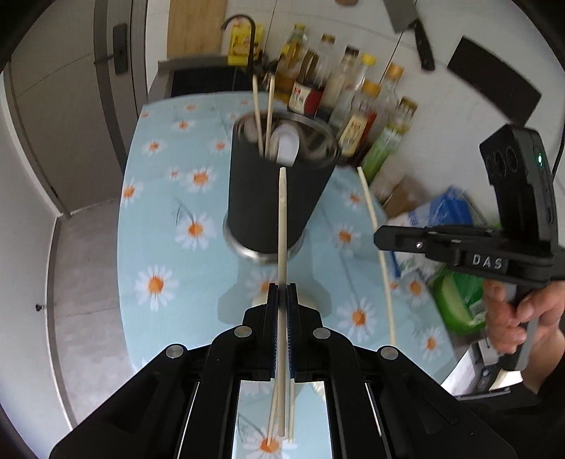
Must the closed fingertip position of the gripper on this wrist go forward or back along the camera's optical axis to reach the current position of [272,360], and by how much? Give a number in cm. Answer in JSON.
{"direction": "back", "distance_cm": 6.0}

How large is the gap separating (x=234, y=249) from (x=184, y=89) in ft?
3.08

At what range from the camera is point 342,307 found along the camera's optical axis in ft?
0.93

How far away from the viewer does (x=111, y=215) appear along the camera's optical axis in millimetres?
1164

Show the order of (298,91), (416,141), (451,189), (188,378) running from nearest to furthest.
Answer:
(188,378)
(451,189)
(416,141)
(298,91)

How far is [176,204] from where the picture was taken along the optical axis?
1.029 feet

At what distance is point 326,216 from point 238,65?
92.5cm

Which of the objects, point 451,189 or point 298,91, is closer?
point 451,189

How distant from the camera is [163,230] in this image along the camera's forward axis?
285 mm

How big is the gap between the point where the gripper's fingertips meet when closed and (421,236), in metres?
0.11

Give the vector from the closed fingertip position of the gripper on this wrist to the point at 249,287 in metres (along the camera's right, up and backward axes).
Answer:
(-0.044, -0.031, -0.142)

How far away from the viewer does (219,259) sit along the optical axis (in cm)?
28.4

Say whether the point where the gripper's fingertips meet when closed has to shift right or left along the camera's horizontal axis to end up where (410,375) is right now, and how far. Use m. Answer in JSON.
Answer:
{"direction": "right", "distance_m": 0.041}

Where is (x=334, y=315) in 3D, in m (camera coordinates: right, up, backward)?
(0.068, -0.106, -0.276)

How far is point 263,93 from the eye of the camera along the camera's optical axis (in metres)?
0.61

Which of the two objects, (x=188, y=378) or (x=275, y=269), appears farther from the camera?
(x=275, y=269)

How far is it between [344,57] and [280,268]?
520 mm

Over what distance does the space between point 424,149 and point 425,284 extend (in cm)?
25.8

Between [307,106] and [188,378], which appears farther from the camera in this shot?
[307,106]

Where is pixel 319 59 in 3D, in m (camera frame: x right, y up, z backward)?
(0.090, 0.449, -0.414)

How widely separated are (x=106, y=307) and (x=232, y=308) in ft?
3.83

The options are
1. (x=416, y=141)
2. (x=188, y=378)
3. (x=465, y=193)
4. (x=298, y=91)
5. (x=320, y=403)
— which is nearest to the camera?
(x=188, y=378)

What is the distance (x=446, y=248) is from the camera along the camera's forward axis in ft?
0.36

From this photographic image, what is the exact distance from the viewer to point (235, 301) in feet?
0.85

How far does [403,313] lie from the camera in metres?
0.30

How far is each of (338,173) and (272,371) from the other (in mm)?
429

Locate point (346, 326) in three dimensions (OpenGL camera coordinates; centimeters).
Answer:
(8.4, -12.2, -26.9)
